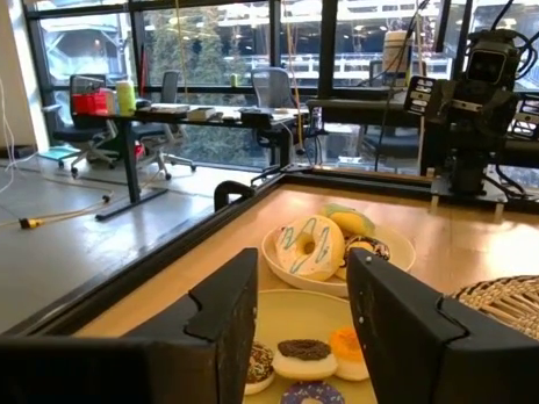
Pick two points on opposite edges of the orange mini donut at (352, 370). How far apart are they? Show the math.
True size ~ 4.2 cm
Opposite edges: (342, 329), (353, 380)
Size in pixels = sqrt((353 - 342)**2 + (380 - 329)**2) = 52 px
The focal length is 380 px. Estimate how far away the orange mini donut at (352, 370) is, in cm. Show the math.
Depth = focal length * true size / size in pixels = 380 * 4.2 / 52 = 30.7 cm
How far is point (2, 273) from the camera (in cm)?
239.5
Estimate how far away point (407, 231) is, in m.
0.588
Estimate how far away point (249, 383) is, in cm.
28.2
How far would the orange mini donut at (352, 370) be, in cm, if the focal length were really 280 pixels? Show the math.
Depth = focal length * true size / size in pixels = 280 * 4.2 / 52 = 22.6 cm
